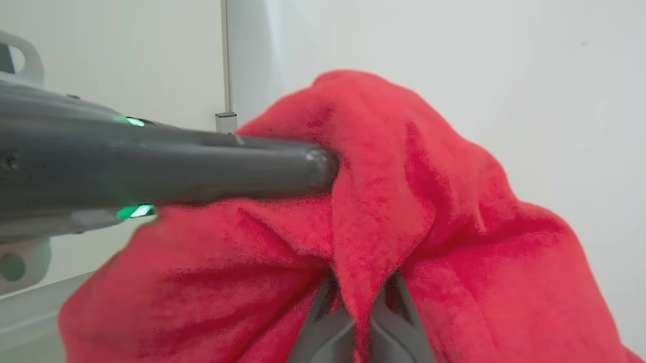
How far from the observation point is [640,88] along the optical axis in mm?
427

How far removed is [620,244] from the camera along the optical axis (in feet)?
1.510

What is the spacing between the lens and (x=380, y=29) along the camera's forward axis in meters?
0.752

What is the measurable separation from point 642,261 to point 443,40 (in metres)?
0.434

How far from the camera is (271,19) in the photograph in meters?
0.812

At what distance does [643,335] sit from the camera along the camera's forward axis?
1.465 ft

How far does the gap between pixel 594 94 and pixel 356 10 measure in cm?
47.2

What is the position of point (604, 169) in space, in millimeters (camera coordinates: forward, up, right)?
(468, 19, 356)

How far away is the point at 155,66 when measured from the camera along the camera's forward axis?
61.3 cm

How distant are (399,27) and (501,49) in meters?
0.206

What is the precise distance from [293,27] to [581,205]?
62.2 cm

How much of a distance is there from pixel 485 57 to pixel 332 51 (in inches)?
14.49

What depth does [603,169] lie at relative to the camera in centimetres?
46.9

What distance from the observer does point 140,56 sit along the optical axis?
1.938 feet

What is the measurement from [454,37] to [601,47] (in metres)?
0.219

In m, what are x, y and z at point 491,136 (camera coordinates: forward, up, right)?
(0.596, 0.071, 0.256)

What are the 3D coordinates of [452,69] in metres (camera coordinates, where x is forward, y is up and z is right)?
(0.637, 0.179, 0.205)

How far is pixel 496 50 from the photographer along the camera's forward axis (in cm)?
57.0
